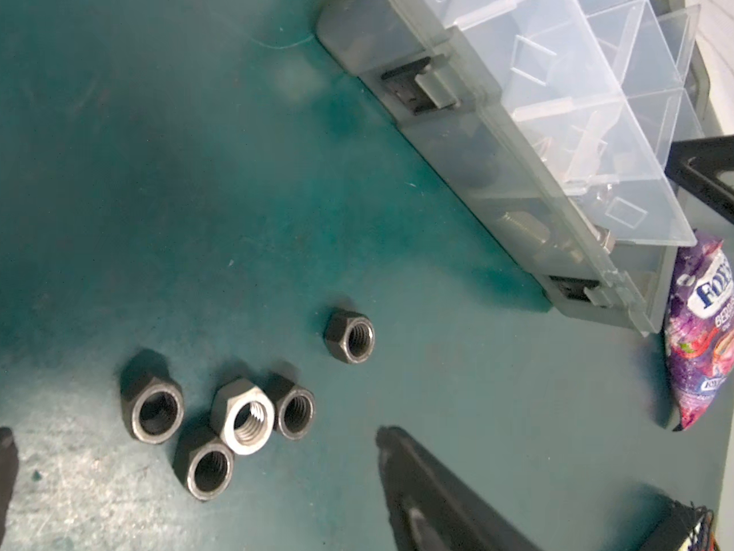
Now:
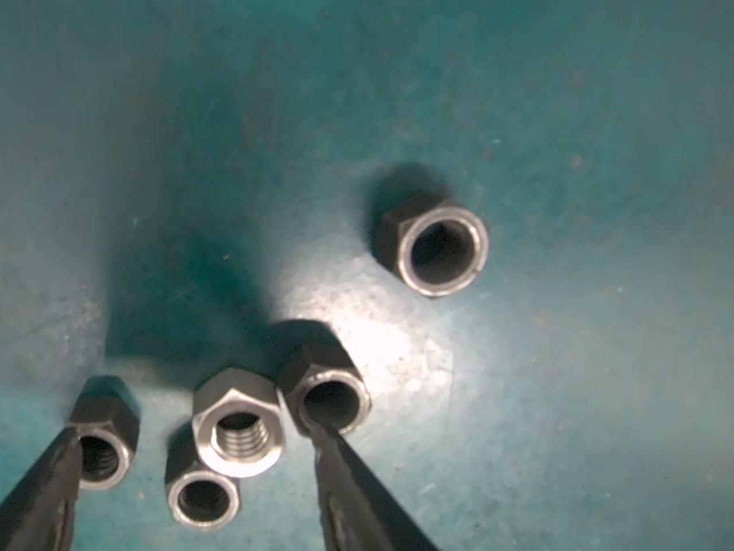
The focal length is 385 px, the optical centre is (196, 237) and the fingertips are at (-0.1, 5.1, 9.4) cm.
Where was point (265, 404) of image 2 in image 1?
[270, 402]
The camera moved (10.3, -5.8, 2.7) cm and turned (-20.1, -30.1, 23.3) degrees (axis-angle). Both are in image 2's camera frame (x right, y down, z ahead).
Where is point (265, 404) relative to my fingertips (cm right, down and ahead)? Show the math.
Match in image 1: (270, 402)
Lens distortion: small
Without the rotation = (270, 402) rotated by (20.1, 30.1, -23.3) degrees = (561, 186)
Shift in x = 561 − 265 = 296 px
Pixels from centre = 561 − 196 = 365 px
Depth = (focal length × move right − pixels from centre × move ahead) / shift = (385 × 10.3 − 365 × 2.7) / 296 = (3965.5 − 985.5) / 296 = 2980 / 296 = 10.1 cm
Right of the camera ≈ 1.8 cm
Down from the camera ≈ 4.1 cm
Offset = (right, down, depth) − fingertips = (1.8, 4.1, 10.1) − (-0.1, 5.1, 9.4) = (1.9, -1.0, 0.7) cm
Would the fingertips close on that exact spot? maybe
